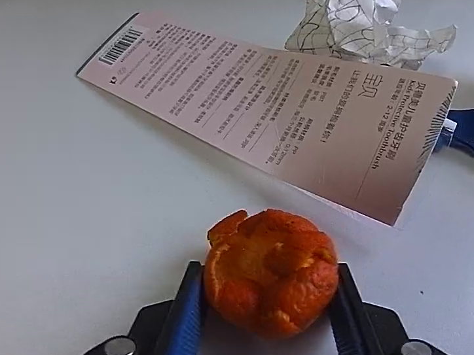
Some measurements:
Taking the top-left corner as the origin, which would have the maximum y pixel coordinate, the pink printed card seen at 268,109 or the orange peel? the orange peel
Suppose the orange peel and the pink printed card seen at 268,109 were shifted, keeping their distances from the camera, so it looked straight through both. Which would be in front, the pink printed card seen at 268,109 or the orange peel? the orange peel
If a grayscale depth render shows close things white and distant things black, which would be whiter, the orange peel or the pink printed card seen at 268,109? the orange peel
